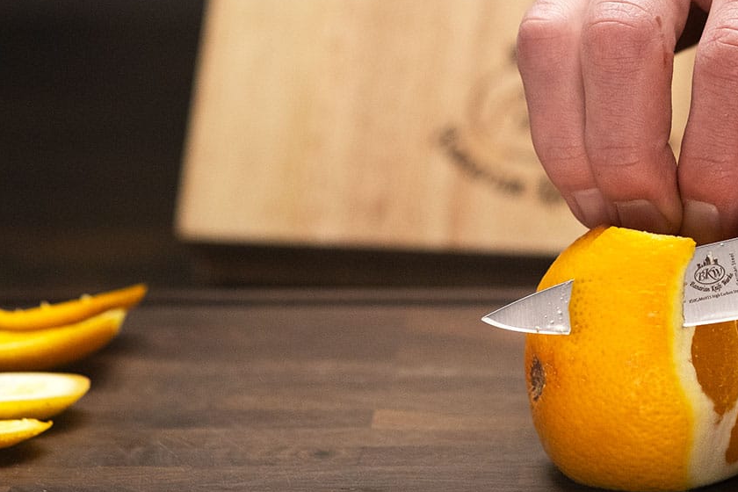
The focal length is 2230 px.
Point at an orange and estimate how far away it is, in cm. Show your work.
Pixel: (648, 372)
Endpoints: (556, 259), (730, 473)
Size in the image = √((730 − 556)² + (473 − 259)²) = 276 px
Physical size ≈ 6.8 cm
Depth = focal length × physical size / size in the image = 2230 × 6.8 / 276 = 54.9 cm
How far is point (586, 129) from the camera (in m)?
0.558
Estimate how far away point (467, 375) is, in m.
0.654
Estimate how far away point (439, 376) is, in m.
0.653
